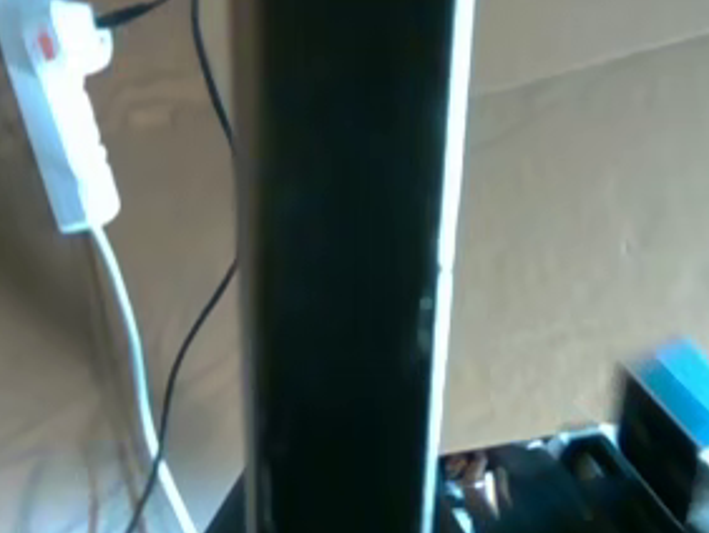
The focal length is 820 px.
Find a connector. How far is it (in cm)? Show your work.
Pixel: (54, 43)
Opposite edges: (14, 88), (110, 56)
Size in the image = sqrt((110 - 14)^2 + (88 - 56)^2) = 101 px
Actual size: about 6.6 cm
Depth = focal length * actual size / size in the image = 820 * 6.6 / 101 = 53.6 cm
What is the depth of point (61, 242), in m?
0.556
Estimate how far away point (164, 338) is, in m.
0.683
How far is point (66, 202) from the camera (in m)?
0.553
